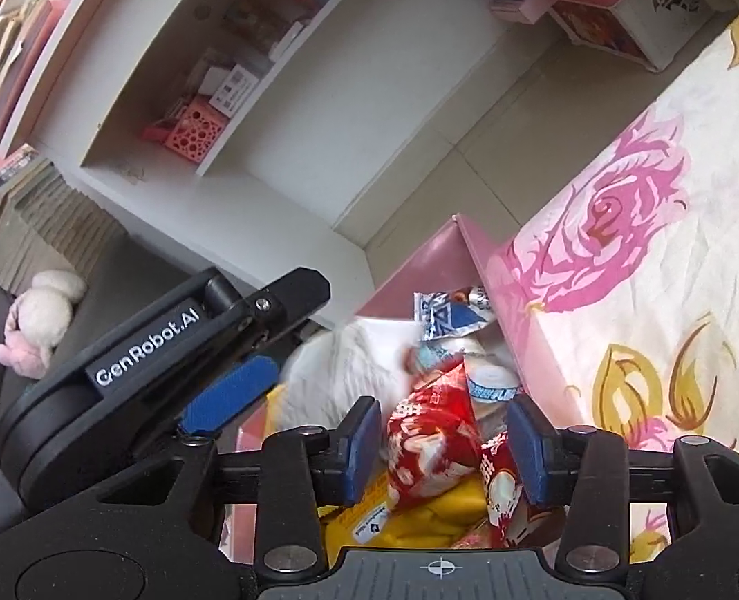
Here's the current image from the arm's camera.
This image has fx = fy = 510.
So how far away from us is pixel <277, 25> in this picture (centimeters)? Estimated at 85.4 centimeters.
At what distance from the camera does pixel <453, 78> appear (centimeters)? Maybe 103.9 centimeters.
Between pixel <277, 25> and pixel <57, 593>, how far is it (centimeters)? Looks like 98.2 centimeters.
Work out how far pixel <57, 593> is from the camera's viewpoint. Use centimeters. About 4.6 centimeters from the camera.
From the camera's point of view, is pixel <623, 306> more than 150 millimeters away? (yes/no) yes
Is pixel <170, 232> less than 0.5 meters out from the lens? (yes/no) no
